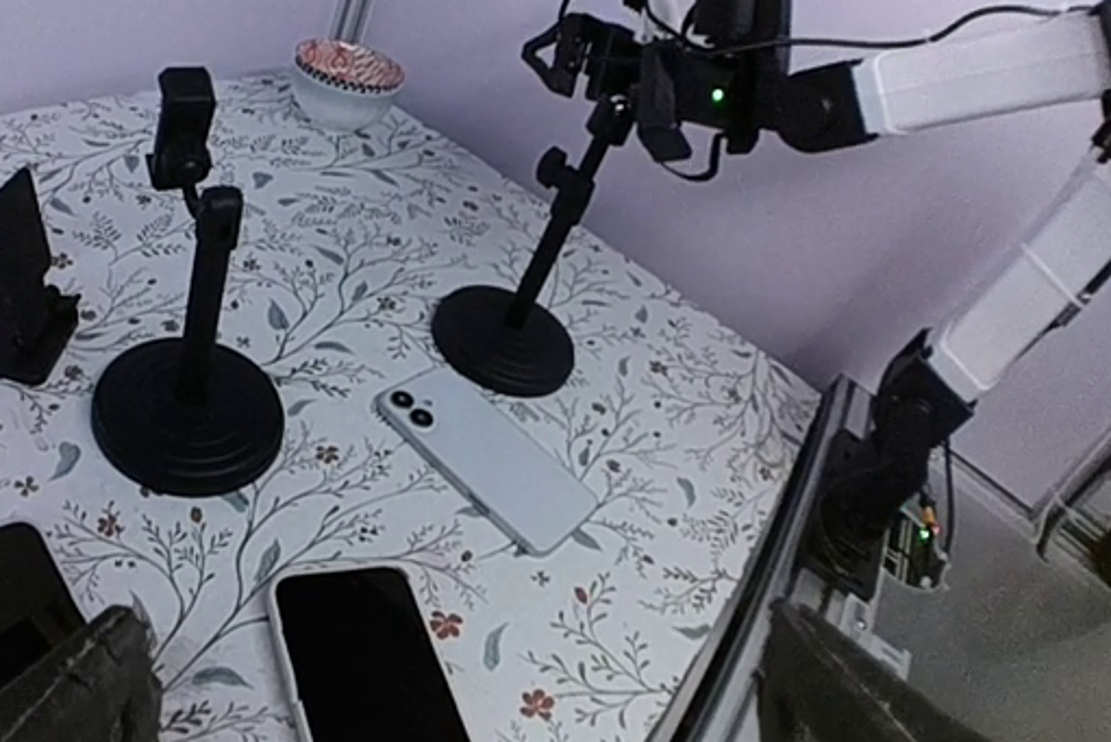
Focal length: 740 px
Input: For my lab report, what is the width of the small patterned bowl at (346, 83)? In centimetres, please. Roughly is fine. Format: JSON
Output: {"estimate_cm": 10}
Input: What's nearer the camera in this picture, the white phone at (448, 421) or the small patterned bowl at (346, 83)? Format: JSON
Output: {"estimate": "white phone"}
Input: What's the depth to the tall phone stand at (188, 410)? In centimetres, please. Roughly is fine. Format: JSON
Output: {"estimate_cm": 39}
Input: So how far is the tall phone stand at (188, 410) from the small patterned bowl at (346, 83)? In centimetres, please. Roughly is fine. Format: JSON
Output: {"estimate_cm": 41}
